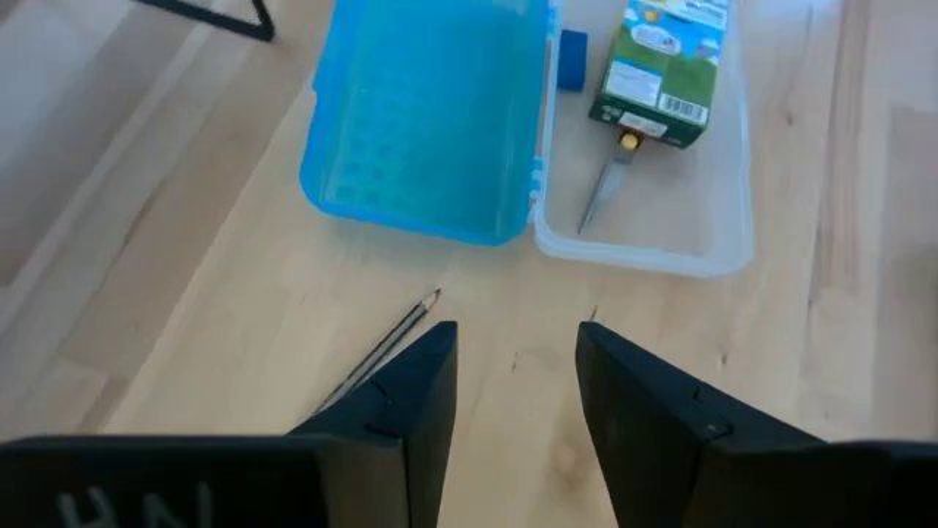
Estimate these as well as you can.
**Question:** Along the gripper's forward direction, how far do the fingertips have left to the dark pencil in inches?
**Answer:** approximately 6.5 in

**Question:** Side offset from my fingertips to the dark pencil in inches?
**Answer:** left 1.8 in

